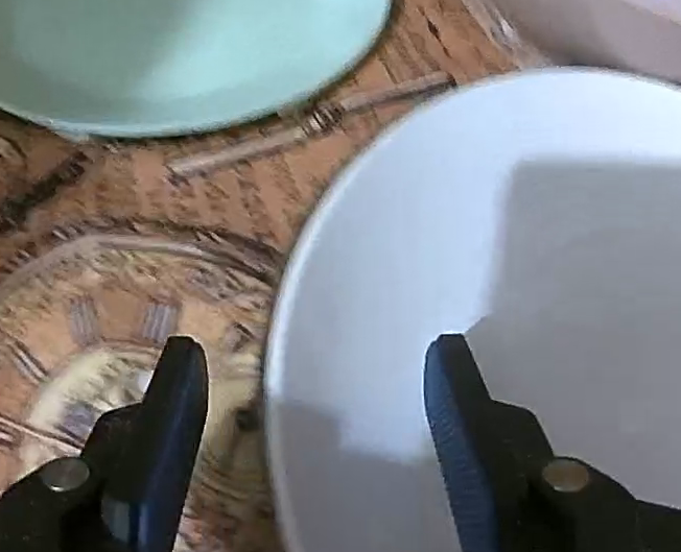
Operator: Tell me how far into the scene the surface at (603, 485) sits, measured from the camera. Roughly is fine.
Robot: That's 8 centimetres.
Operator: From this vantage point, how far off is the surface at (283, 474)? Roughly is fine.
Robot: 11 centimetres from the camera.
Operator: Depth estimate for the surface at (405, 348), please. Roughly is fine.
Robot: 14 centimetres, roughly.
Operator: How far away from the viewer does the surface at (461, 182) sit? Roughly is fine.
Robot: Estimated at 16 centimetres.
Operator: Not the pixel distance, the real one: how far is the surface at (405, 348) from the surface at (309, 180)? Roughly is fine.
Robot: 7 centimetres
Operator: Give an estimate of the distance between the surface at (636, 410) and the surface at (283, 474). Roughly is fine.
Robot: Estimated: 9 centimetres.
Operator: farther from camera: the surface at (636, 410) or the surface at (153, 188)?
Robot: It's the surface at (153, 188).
Operator: Need depth of the surface at (309, 180) from the camera. Roughly is fine.
Robot: Its depth is about 19 centimetres.
